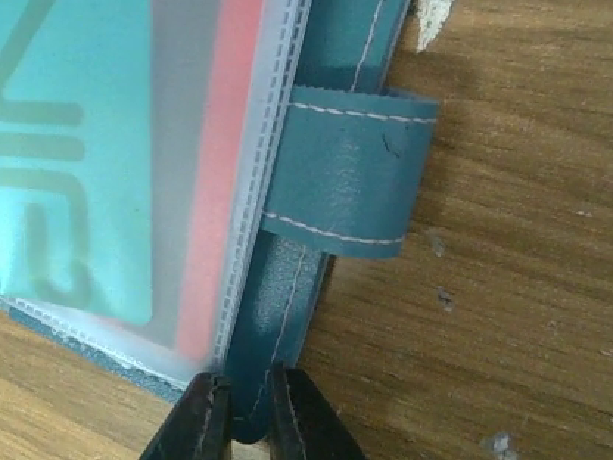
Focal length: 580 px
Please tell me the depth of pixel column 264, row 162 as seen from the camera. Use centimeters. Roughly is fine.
The depth is 8 centimeters.

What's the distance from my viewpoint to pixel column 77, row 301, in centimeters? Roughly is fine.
Approximately 10 centimeters.

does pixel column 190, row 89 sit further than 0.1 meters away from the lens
No

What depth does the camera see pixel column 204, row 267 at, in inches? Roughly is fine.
Its depth is about 3 inches.

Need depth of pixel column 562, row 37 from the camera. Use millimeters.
Close to 78 millimeters.

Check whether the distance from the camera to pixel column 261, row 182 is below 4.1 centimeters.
No

